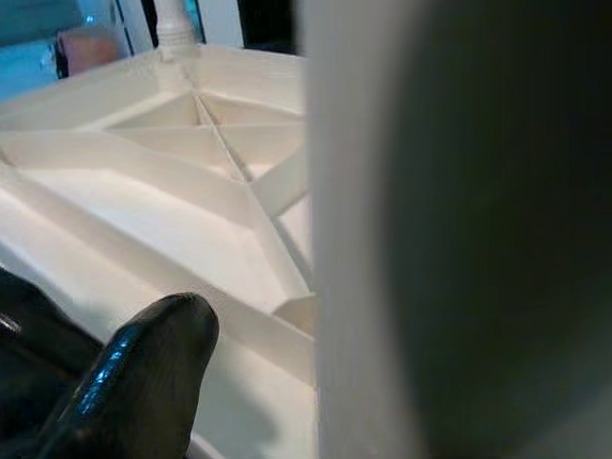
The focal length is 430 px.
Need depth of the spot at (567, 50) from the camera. It's roughly 8.9 cm from the lens.
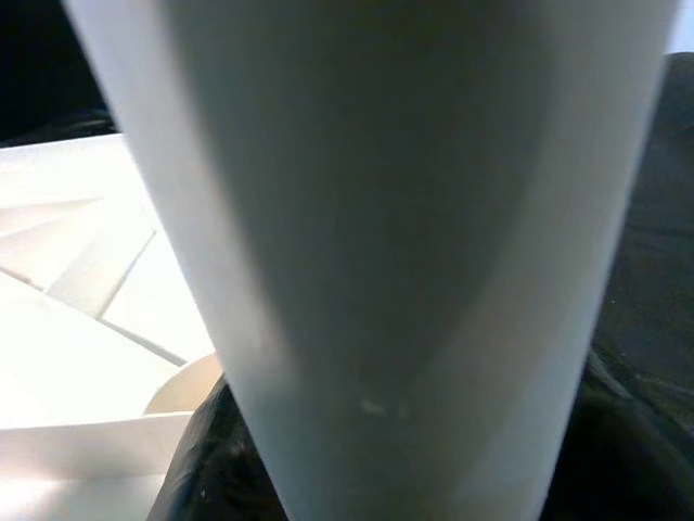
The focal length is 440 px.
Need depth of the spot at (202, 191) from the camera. It's roughly 6.1 cm from the lens.
